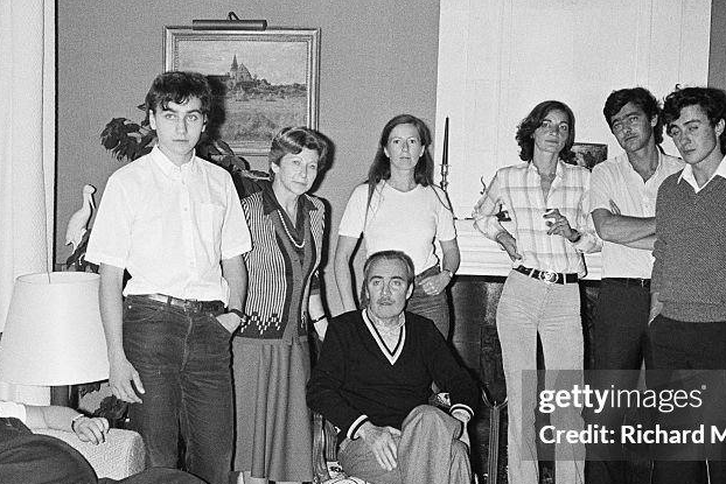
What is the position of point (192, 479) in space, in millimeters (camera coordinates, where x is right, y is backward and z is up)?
(-415, -2307, -579)

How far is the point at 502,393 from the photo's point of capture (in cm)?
420

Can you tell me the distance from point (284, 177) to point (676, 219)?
134 cm

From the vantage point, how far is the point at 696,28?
431cm

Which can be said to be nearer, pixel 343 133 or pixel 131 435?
pixel 131 435

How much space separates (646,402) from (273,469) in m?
1.54

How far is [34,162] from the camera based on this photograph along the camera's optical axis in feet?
12.4

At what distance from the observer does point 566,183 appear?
3805mm

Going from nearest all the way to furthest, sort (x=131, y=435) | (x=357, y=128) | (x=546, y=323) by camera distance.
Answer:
1. (x=131, y=435)
2. (x=546, y=323)
3. (x=357, y=128)

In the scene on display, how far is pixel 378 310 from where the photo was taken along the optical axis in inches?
127

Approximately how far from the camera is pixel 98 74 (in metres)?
4.64

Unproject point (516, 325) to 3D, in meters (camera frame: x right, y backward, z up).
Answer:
(0.61, -3.74, -0.33)

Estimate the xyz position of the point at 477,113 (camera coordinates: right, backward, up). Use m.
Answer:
(0.54, -4.44, 0.60)

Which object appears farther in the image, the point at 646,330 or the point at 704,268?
the point at 646,330

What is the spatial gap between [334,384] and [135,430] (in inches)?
28.0

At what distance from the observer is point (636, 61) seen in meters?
4.37

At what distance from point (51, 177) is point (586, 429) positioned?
2.50m

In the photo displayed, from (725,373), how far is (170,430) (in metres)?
1.76

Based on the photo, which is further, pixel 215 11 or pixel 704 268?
pixel 215 11

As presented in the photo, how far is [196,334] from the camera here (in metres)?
2.84

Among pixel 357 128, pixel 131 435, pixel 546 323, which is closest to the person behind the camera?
pixel 131 435

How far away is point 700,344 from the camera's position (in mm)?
3023

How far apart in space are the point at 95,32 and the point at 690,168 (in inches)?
115
